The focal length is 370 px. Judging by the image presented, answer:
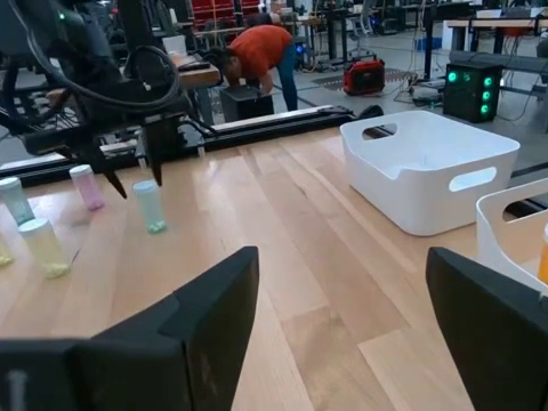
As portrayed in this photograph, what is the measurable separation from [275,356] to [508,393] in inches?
9.13

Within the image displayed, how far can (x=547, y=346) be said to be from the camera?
5.5 cm

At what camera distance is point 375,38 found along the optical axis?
4.47 m

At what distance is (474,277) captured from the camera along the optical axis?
0.255ft

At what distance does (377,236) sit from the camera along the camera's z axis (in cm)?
40.1

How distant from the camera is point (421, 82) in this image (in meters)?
3.33

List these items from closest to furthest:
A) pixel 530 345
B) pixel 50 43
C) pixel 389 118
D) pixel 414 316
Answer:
pixel 530 345, pixel 414 316, pixel 50 43, pixel 389 118

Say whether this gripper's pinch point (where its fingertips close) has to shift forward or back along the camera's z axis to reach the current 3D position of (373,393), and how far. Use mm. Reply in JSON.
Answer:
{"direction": "forward", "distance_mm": 131}

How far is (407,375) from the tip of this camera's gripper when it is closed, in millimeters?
184

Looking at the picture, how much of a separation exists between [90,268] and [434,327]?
355 millimetres

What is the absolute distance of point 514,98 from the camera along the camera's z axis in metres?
3.20

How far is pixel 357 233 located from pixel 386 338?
0.499ft

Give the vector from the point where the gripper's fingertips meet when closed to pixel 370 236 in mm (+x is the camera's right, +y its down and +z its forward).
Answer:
(87, 16, 296)

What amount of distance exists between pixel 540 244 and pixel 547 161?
86.57 inches

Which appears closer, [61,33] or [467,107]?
[61,33]

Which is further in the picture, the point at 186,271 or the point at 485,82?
the point at 485,82

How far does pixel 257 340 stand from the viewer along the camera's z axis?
296 millimetres

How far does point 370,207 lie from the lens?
0.46m

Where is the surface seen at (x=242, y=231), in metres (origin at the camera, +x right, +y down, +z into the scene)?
(-0.036, 0.031, 0.451)

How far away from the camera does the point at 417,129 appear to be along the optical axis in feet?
1.71

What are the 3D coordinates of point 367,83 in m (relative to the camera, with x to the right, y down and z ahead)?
(0.896, -1.164, 3.481)

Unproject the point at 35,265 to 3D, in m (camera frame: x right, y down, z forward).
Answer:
(-0.268, 0.068, 0.444)

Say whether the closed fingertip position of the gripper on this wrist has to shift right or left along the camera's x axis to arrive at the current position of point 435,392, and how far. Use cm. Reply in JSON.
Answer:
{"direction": "right", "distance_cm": 8.5}

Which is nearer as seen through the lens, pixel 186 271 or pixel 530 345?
pixel 530 345

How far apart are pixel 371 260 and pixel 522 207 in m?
0.19

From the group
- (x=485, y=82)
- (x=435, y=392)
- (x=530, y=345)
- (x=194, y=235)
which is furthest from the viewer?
(x=485, y=82)

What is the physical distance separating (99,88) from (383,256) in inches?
13.66
